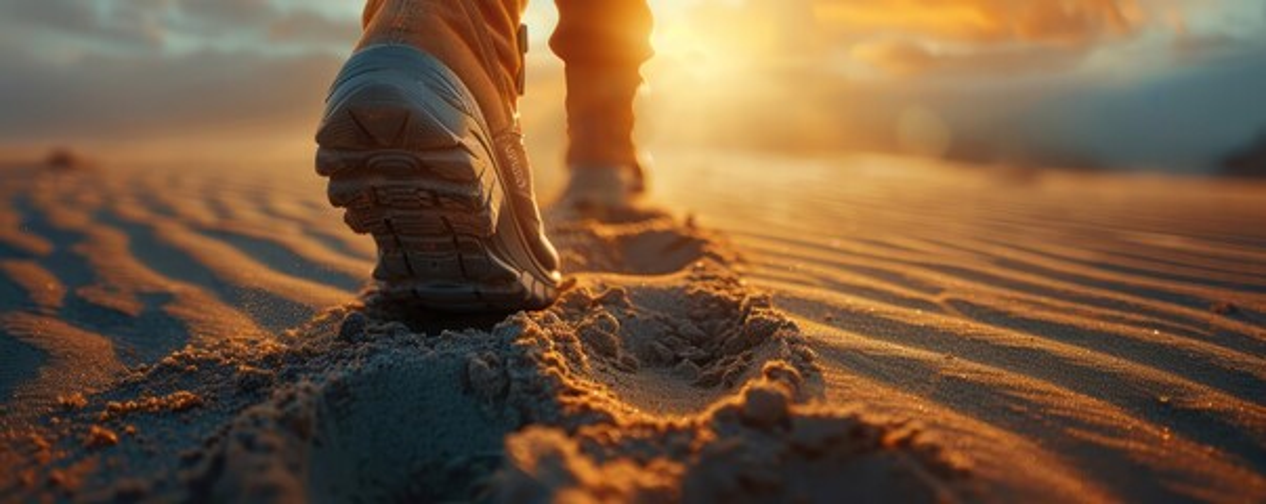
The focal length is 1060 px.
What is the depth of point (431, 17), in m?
0.762
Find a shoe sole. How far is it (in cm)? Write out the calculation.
Pixel: (425, 202)
Opposite edges: (345, 99), (507, 309)
Size in pixels = sqrt((507 - 345)^2 + (309 - 99)^2) = 265 px
True size: about 17.5 cm
Distance = focal length * true size / size in pixels = 1060 * 17.5 / 265 = 70.0 cm
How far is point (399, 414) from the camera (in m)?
0.600
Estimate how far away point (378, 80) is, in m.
0.676
